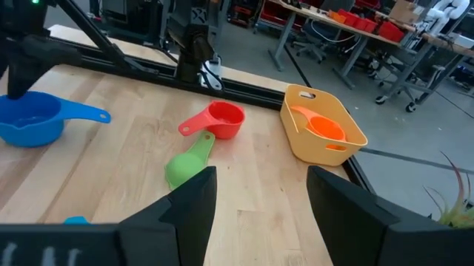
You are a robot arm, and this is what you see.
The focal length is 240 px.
**Question:** The blue cup located at (33,114) would fall on which page of a book spread, left or right, if the image is printed as-is?
**Answer:** Left.

**Question:** Is the pixel column number of the yellow-orange basket located at (312,146) higher than that of the image's centre column?
**Answer:** Yes.

**Question:** The arm sets a ruler down so it separates the blue cup located at (33,114) from the red measuring cup located at (216,122). Which side of the ruler is the blue cup located at (33,114) on in the image, right or left?
**Answer:** Left.

**Question:** In a right-to-left scan of the image, is the yellow-orange basket located at (312,146) met after or before the midpoint?
**Answer:** Before.

